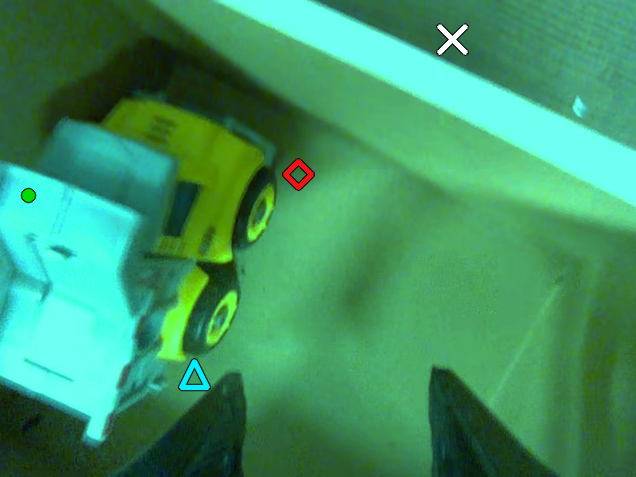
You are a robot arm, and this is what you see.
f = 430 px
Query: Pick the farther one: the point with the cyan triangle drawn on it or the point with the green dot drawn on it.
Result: point with the cyan triangle drawn on it
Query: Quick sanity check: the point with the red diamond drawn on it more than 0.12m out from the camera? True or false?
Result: true
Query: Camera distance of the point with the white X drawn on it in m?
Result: 0.177
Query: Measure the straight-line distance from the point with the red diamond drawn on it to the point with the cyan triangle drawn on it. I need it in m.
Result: 0.099
